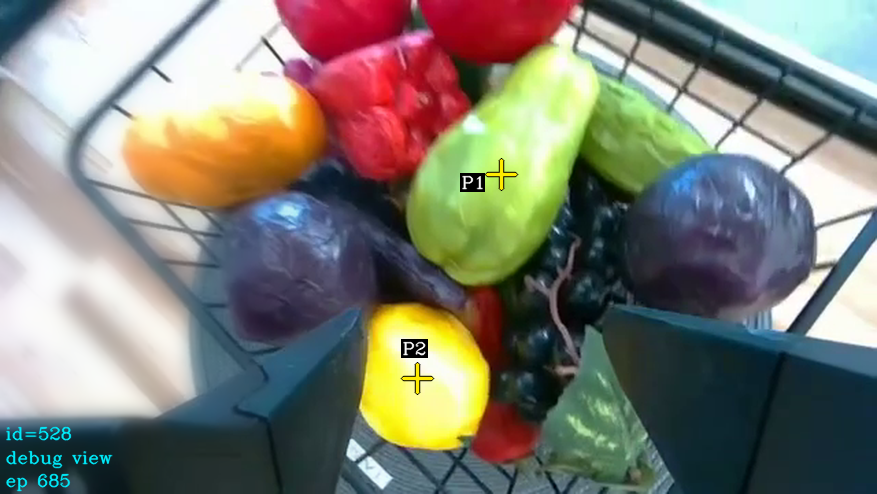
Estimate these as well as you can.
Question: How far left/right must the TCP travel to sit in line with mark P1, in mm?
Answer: Right by 9 millimeters

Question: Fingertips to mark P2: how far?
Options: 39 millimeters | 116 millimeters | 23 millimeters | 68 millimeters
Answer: 68 millimeters

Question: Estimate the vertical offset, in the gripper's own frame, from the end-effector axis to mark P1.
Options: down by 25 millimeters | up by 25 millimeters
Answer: up by 25 millimeters

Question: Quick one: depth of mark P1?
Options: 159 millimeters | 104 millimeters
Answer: 159 millimeters

